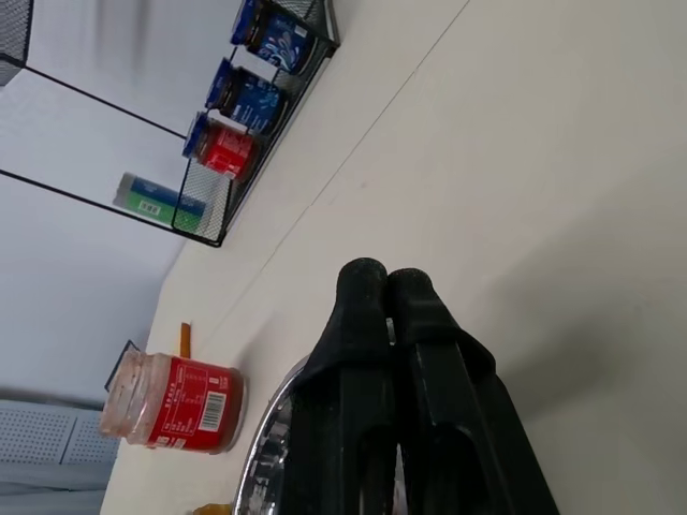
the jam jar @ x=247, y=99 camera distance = 46 cm
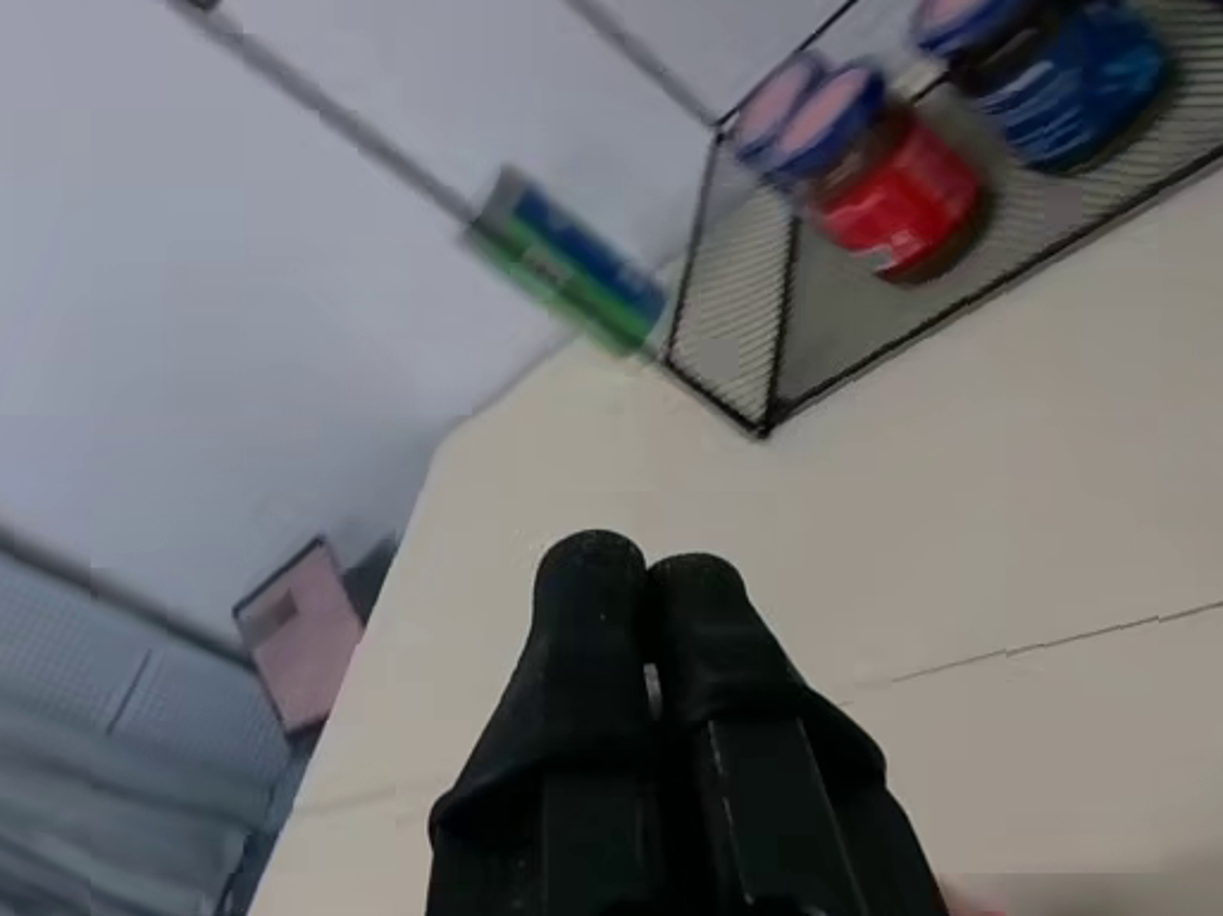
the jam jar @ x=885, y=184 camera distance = 37 cm
